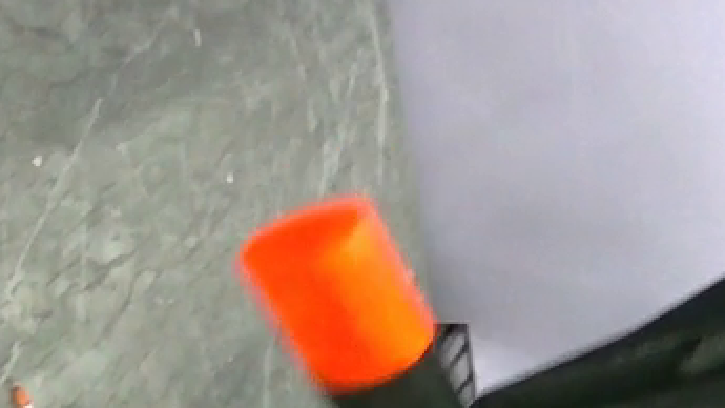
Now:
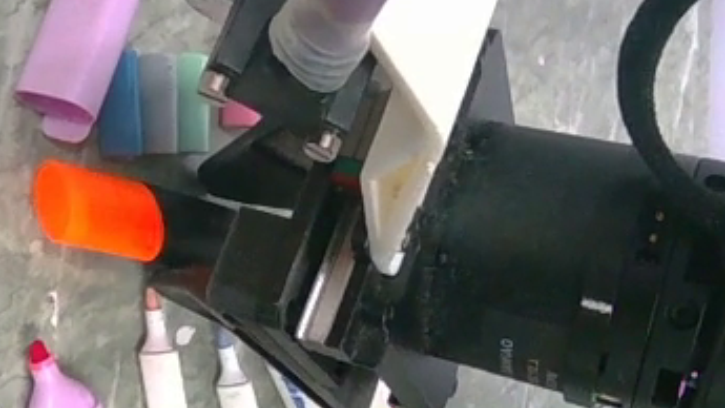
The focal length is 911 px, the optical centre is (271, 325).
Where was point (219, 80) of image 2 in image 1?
moved
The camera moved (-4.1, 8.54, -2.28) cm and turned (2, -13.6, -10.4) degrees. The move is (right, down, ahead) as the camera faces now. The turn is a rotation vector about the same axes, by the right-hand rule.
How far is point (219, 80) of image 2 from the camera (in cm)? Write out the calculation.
Same point in image 1: it moved, so can't triangulate
Depth: about 13.2 cm
